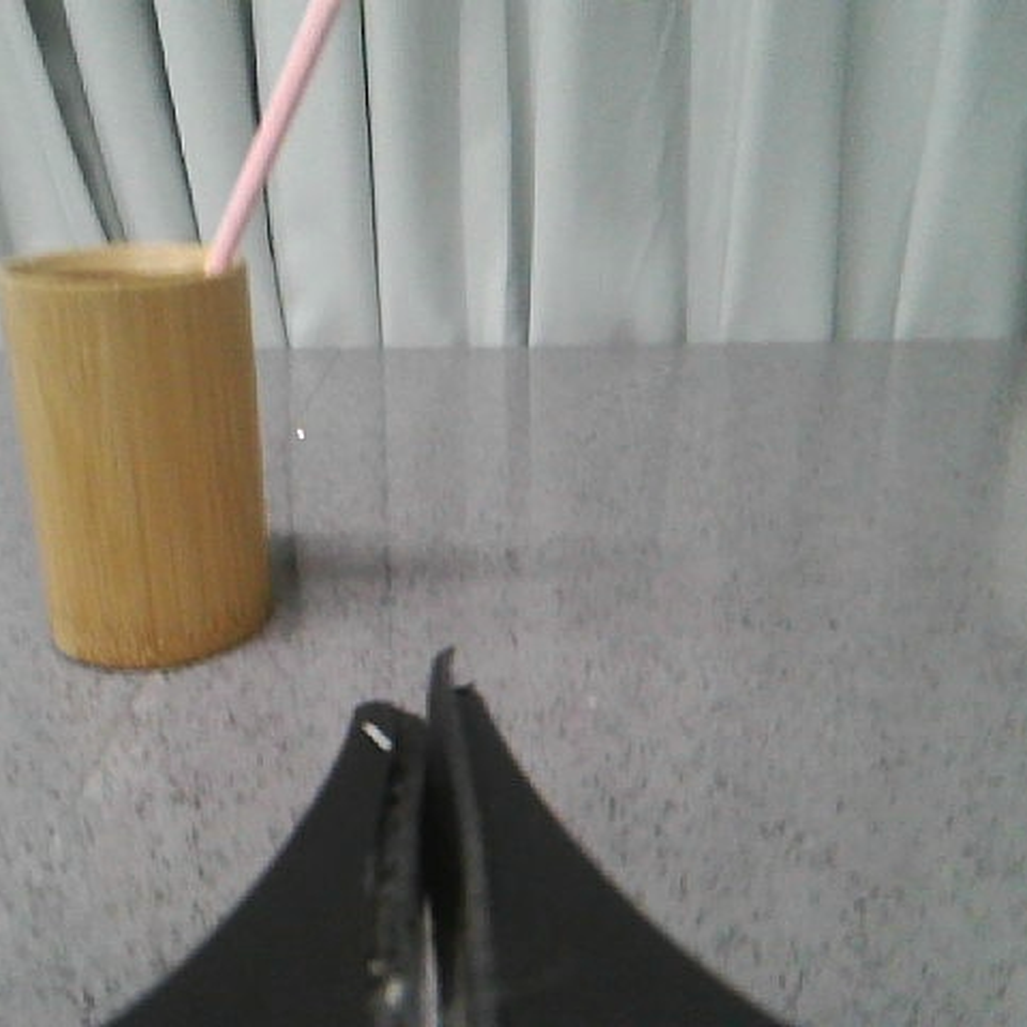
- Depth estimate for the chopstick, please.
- 12.7 in
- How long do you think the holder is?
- 6.0 in
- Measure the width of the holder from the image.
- 3.0 in
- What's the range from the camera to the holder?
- 13.1 in
